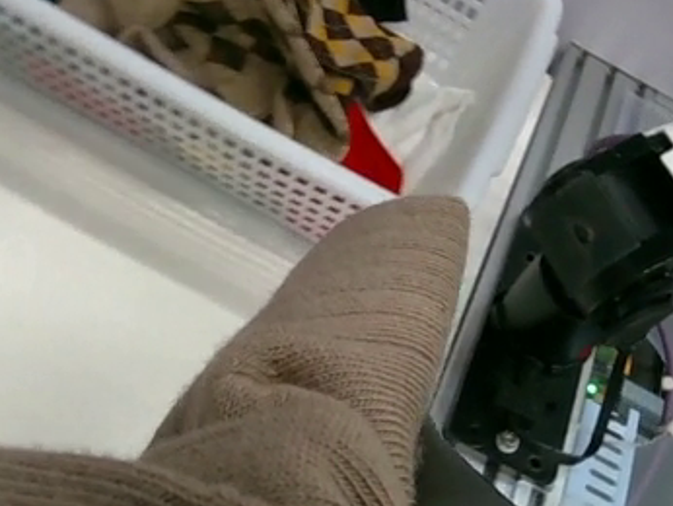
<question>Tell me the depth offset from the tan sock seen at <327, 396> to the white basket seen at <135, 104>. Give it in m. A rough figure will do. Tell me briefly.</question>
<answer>It's 0.33 m farther away.</answer>
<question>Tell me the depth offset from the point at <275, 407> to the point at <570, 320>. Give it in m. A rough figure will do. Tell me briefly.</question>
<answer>It's 0.32 m farther away.</answer>
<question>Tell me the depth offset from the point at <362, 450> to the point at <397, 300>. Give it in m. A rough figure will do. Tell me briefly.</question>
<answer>It's 0.03 m farther away.</answer>
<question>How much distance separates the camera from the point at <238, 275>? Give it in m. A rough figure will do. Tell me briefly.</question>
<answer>0.44 m, roughly.</answer>
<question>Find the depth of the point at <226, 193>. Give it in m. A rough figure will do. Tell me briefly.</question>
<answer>0.47 m, roughly.</answer>
